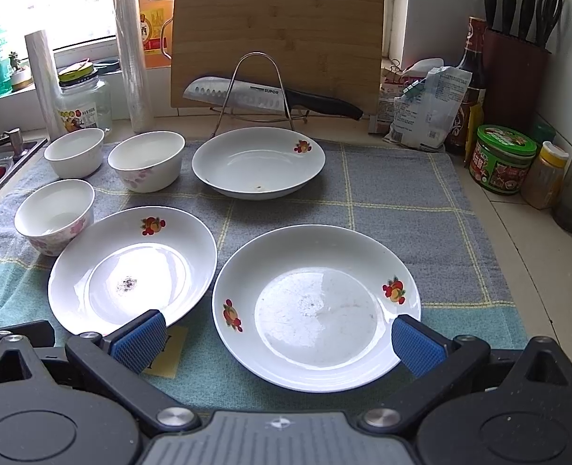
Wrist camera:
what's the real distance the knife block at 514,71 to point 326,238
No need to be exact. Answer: Just about 0.44 m.
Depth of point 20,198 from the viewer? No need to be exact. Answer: Maybe 0.45 m.
